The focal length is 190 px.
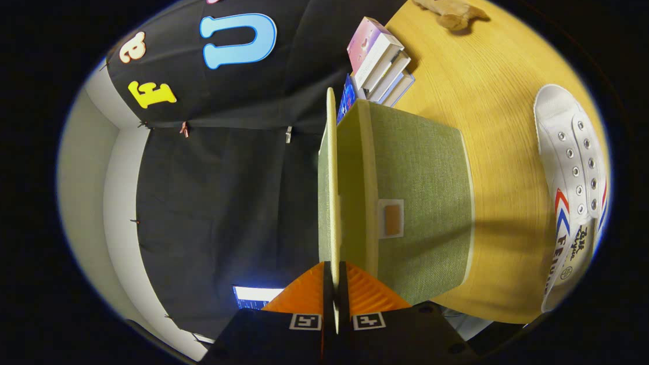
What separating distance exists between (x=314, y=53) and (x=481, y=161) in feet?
2.38

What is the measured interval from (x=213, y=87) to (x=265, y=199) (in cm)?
77.6

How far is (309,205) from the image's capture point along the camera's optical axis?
1082mm

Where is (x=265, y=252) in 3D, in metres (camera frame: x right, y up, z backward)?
(-0.350, -0.465, -1.015)

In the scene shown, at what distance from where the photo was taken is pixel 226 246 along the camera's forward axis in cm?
98.8

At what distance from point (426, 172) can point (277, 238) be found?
1.01m

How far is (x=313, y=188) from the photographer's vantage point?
109.8 cm

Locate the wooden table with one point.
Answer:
(500, 103)

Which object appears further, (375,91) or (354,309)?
(375,91)

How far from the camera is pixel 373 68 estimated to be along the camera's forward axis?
29.8 cm

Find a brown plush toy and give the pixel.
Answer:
[445,1]

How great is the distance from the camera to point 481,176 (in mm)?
191

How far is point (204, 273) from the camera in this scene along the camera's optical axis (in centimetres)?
92.2

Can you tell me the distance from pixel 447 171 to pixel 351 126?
0.417 feet

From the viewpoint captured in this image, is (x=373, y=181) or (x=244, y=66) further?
(x=244, y=66)

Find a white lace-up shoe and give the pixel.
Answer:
[576, 190]

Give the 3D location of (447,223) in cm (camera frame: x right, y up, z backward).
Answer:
(13.7, -5.2, -17.7)

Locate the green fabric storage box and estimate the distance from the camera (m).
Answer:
(419, 201), 0.170 m

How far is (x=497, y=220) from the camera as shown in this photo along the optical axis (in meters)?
0.16

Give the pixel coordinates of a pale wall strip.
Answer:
(119, 201)

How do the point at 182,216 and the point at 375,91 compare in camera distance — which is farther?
the point at 182,216

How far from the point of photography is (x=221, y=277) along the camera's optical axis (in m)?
0.94

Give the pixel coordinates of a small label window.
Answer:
(391, 219)
